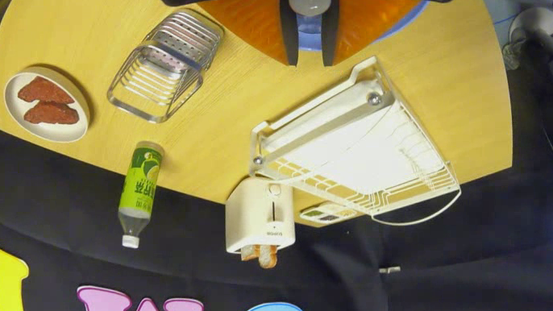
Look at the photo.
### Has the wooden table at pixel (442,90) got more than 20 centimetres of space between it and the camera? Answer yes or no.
Yes

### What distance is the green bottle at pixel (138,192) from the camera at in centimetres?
39 centimetres

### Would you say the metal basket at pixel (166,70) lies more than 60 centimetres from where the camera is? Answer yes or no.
No

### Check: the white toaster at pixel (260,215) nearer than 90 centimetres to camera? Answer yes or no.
Yes

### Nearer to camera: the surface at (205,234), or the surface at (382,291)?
The surface at (205,234)

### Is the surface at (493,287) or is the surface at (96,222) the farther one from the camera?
The surface at (493,287)

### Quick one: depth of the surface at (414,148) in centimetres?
46 centimetres

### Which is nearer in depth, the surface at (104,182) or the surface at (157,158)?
The surface at (157,158)

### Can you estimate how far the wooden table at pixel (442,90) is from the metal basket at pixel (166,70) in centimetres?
40 centimetres

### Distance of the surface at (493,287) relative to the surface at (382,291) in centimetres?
51 centimetres

